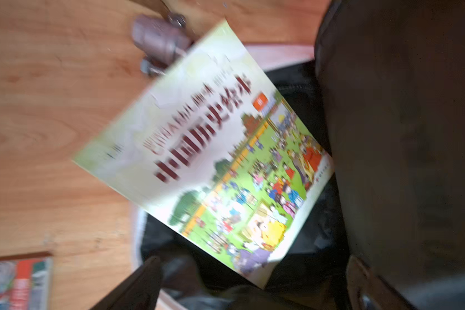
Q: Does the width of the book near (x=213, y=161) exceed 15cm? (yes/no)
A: yes
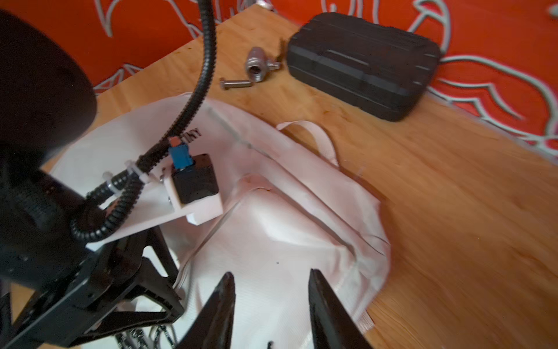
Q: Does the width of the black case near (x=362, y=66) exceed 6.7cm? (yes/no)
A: yes
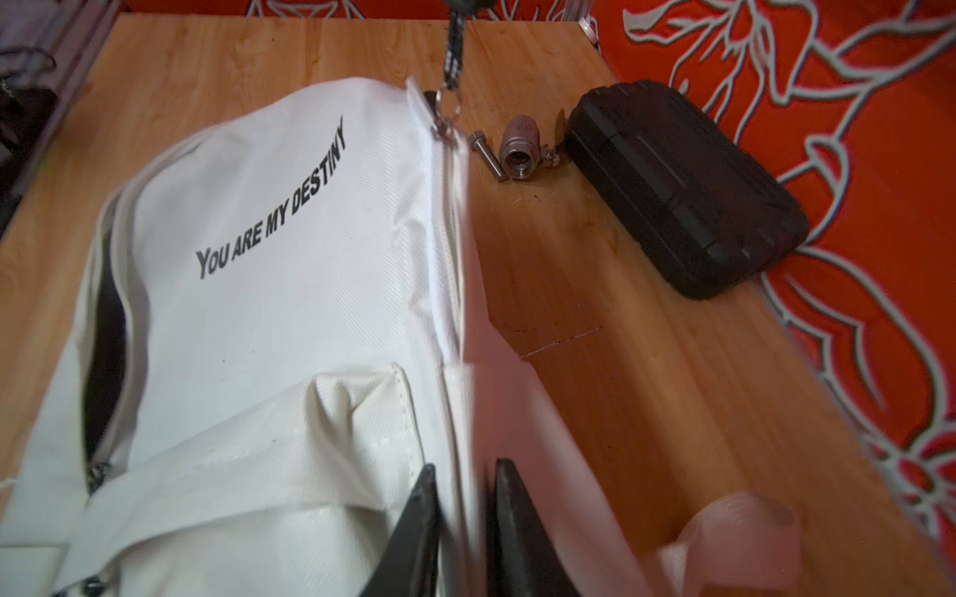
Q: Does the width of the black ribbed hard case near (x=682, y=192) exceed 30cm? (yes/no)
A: no
